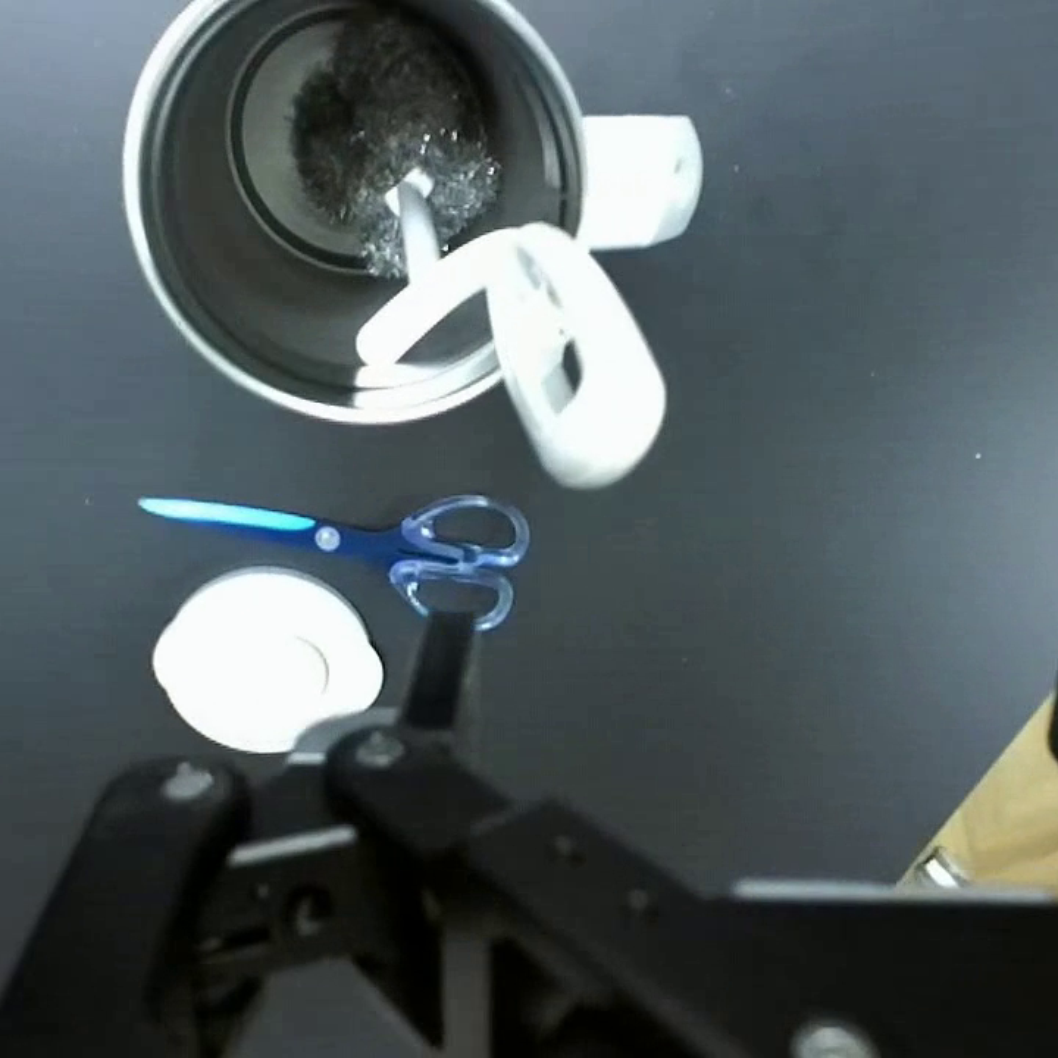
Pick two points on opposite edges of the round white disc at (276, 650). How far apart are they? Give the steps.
True size ≈ 9.1 cm
Opposite edges: (172, 706), (356, 609)
Apparent size = sqrt((356 - 172)^2 + (706 - 609)^2) = 208 px
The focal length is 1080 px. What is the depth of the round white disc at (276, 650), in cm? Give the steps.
Depth = focal length * true size / apparent size = 1080 * 9.1 / 208 = 47.2 cm
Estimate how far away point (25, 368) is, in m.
0.417
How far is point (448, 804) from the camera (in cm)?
10.5
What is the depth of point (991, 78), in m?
0.443
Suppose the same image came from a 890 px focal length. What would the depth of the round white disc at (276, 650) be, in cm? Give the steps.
Depth = focal length * true size / apparent size = 890 * 9.1 / 208 = 38.9 cm
